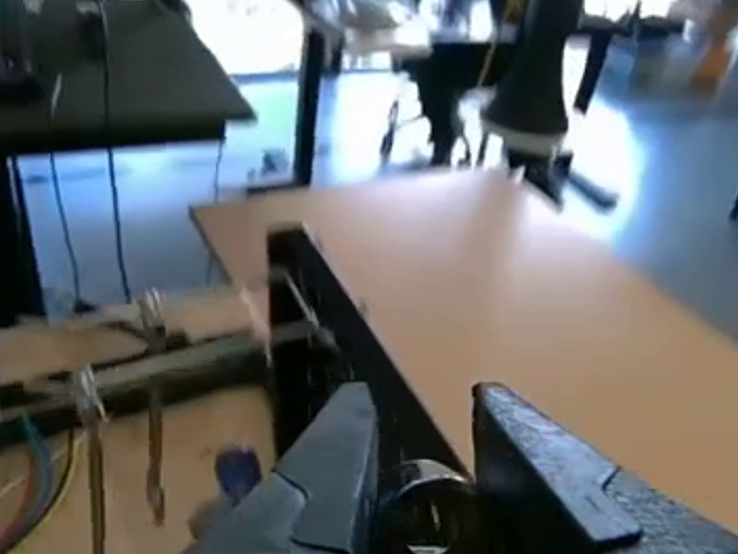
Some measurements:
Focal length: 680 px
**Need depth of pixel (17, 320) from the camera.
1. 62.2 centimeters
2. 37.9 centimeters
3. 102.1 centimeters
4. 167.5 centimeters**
3.

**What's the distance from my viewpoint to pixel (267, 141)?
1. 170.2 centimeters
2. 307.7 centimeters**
2.

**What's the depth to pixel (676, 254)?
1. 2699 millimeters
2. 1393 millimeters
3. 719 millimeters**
1.

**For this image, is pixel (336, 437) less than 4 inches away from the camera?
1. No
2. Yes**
2.

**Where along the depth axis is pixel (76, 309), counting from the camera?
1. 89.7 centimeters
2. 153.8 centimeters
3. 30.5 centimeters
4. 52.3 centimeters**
1.

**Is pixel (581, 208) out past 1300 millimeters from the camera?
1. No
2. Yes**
2.

